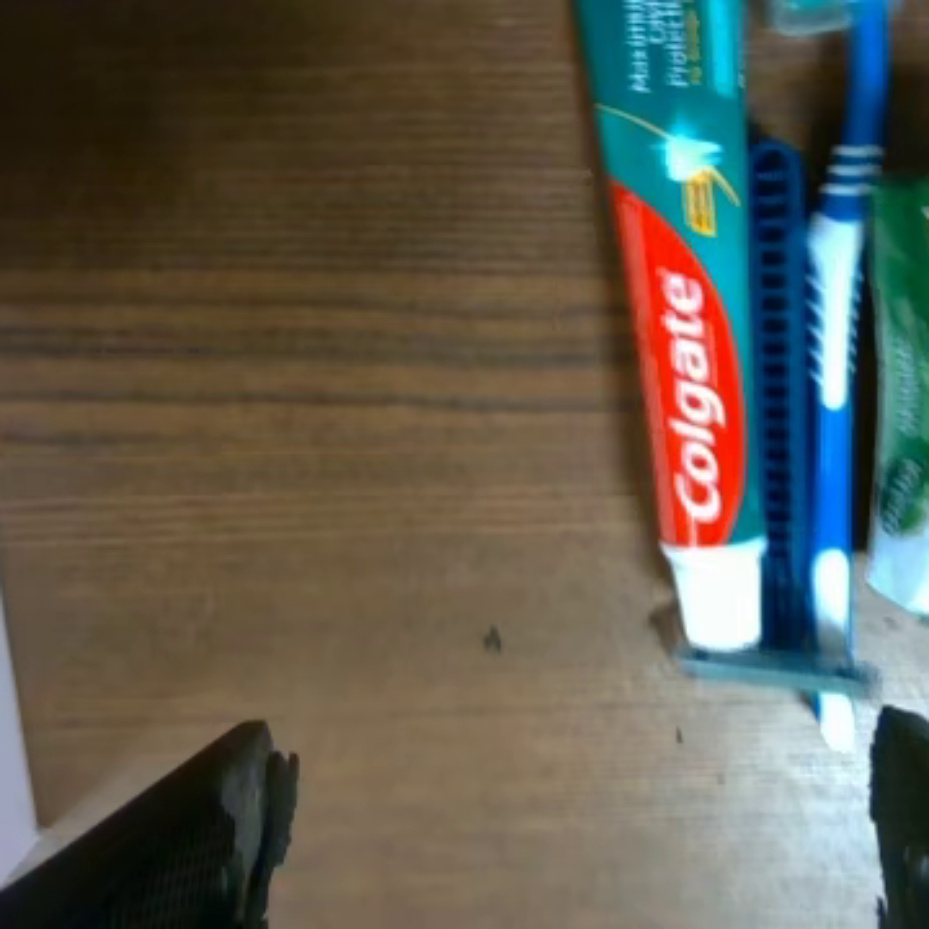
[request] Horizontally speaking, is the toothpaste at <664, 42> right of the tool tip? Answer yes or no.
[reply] Yes.
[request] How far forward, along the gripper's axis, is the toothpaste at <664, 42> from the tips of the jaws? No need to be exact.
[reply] 10 cm.
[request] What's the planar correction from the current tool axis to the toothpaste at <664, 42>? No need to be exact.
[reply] Right by 2 cm and up by 8 cm.
